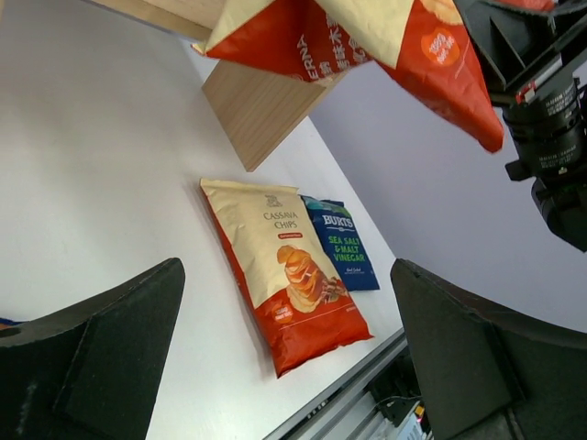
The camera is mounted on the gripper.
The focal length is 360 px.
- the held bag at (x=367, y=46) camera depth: 22.6 cm.
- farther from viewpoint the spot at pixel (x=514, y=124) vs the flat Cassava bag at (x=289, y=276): The flat Cassava bag at (x=289, y=276).
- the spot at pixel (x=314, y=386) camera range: 46.1 cm.
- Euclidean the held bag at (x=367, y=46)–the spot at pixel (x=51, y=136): 37.1 cm.
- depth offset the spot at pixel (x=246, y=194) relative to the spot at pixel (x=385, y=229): -40.3 cm.
